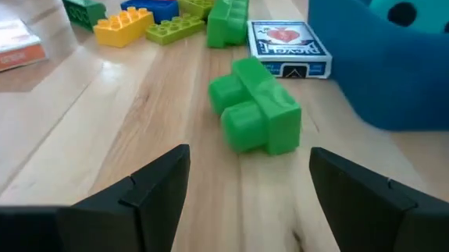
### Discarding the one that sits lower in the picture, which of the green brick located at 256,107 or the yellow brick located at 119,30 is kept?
the yellow brick

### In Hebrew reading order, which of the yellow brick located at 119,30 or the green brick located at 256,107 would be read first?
the green brick

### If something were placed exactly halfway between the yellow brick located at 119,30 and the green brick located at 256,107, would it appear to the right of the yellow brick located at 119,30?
yes

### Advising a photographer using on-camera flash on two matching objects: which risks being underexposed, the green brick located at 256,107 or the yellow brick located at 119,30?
the yellow brick

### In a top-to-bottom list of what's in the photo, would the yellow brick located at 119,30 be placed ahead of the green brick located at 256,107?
yes

